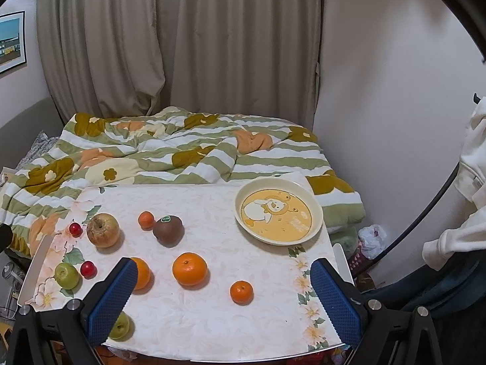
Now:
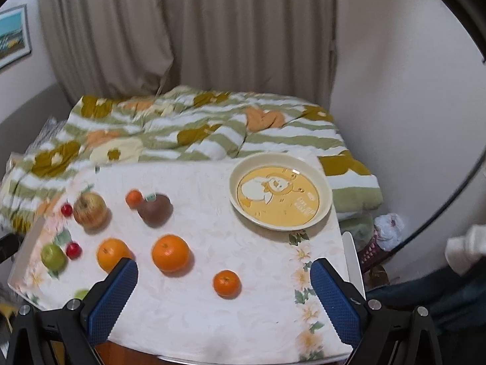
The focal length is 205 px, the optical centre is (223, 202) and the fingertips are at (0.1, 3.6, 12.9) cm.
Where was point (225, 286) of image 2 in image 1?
[241, 294]
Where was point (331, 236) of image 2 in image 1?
[323, 248]
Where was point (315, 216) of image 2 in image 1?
[309, 231]
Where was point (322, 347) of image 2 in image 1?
[326, 338]
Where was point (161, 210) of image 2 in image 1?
[175, 231]
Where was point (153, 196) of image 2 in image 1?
[167, 218]
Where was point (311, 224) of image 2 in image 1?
[307, 239]
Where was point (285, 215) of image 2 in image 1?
[283, 232]
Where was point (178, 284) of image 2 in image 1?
[197, 296]
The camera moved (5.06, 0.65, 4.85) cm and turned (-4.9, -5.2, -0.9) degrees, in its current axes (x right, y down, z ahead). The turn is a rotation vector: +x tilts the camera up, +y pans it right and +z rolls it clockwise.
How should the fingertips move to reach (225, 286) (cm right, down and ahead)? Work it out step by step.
In image 1: (241, 294)
Lens distortion: small
With the camera's turn undone = (241, 294) rotated by (4.9, 5.2, 0.9) degrees = (258, 275)
Shift in x = 258 − 225 = 33 px
Pixels from centre = 258 − 223 = 35 px
Depth = (focal length × move right − pixels from centre × move ahead) ÷ shift = (205 × 5.06 − 35 × 4.85) ÷ 33 = (1037.3 − 169.75) ÷ 33 = 867.55 ÷ 33 = 26.3 cm
Right of the camera ≈ 0.3 cm
Down from the camera ≈ 11.5 cm
From the fingertips = (right, down, depth) − fingertips = (0.3, 11.5, 26.3) − (0.1, 3.6, 12.9) = (0.2, 7.9, 13.4) cm
Is that point where the fingertips would close? no
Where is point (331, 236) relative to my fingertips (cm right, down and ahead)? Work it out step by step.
In image 1: (323, 248)
Lens distortion: significant, but it mostly cancels in the depth
With the camera's turn undone = (323, 248) rotated by (4.9, 5.2, 0.9) degrees = (345, 233)
Shift in x = 345 − 331 = 14 px
Pixels from centre = 345 − 223 = 122 px
Depth = (focal length × move right − pixels from centre × move ahead) ÷ shift = (205 × 5.06 − 122 × 4.85) ÷ 14 = (1037.3 − 591.7) ÷ 14 = 445.6 ÷ 14 = 31.8 cm
Right of the camera ≈ 19.0 cm
Down from the camera ≈ 6.0 cm
From the fingertips = (right, down, depth) − fingertips = (19.0, 6.0, 31.8) − (0.1, 3.6, 12.9) = (18.9, 2.4, 18.9) cm
Is that point where the fingertips would close? no
